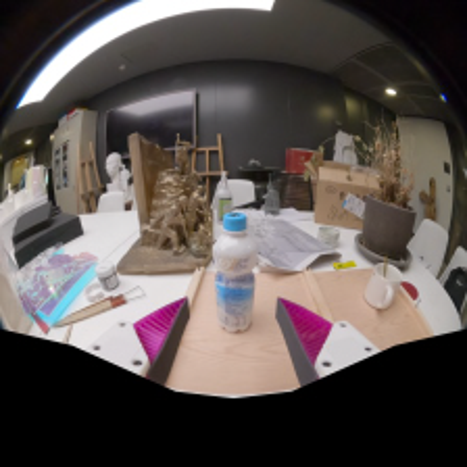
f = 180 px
(1) how wide the bottle at <234, 253> is? Reply in plain English.
Solution: I'd say 4.7 centimeters.
(2) How far away does the white cup at <380, 292> sit from the point where this was shot? Reply in plain English.
Solution: 28.1 centimeters from the camera.
(3) I want to know how far the bottle at <234, 253> is from the camera. Reply in plain English.
Solution: 23.1 centimeters.
